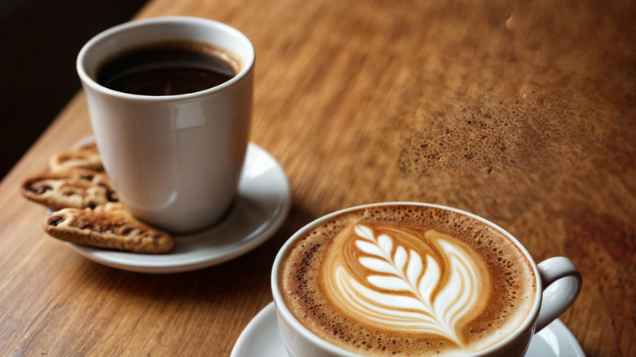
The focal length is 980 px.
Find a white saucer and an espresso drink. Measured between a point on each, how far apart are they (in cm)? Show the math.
White saucer: at (223, 235), depth ≈ 49.6 cm
Espresso drink: at (167, 68), depth ≈ 51.0 cm
Difference in the image plane ≈ 9.2 cm
Depth difference = 51.0 - 49.6 = 1.4 cm
Total distance = √(difference in the image plane² + depth difference²) = √(9.2² + 1.4²) = 9.3 cm
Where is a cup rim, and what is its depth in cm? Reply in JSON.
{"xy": [155, 22], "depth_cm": 52.1}
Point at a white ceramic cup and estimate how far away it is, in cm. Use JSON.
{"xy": [171, 129], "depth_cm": 46.2}
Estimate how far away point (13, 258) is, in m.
0.48
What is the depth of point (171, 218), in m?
0.50
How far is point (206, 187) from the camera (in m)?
0.49
